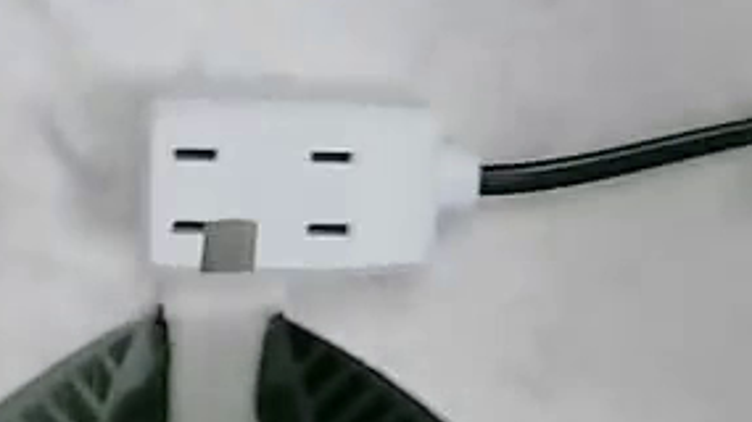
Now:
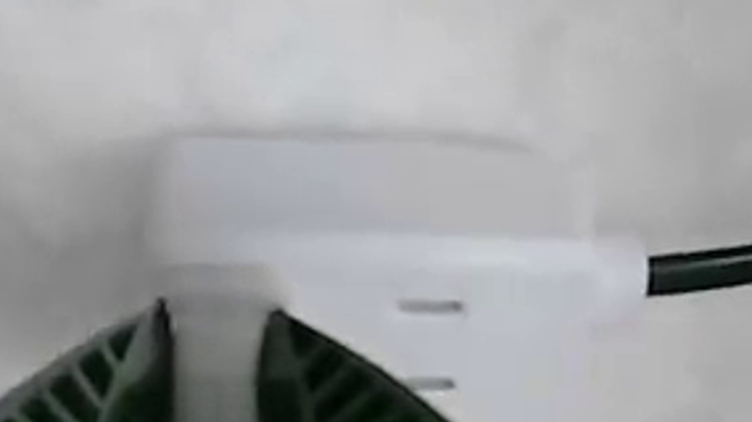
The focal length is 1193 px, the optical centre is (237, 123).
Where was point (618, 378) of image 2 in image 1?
[469, 287]
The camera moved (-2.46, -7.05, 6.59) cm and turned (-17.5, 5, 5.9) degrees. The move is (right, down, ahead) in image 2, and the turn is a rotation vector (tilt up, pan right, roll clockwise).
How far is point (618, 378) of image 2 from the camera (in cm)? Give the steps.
Match in image 1: (469, 287)
Lens distortion: small
Without the rotation = (469, 287) rotated by (17.5, -5, -5.9) degrees = (360, -99)
Shift in y = -99 - 378 = -477 px
Pixels from centre = -99 - 123 = -222 px
Depth = (focal length * move down - pixels from centre * move ahead) / shift = (1193 * (-7.05) - (-222) * 6.59) / (-477) = (-8410.65 - (-1462.98)) / (-477) = -6947.67 / (-477) = 14.6 cm
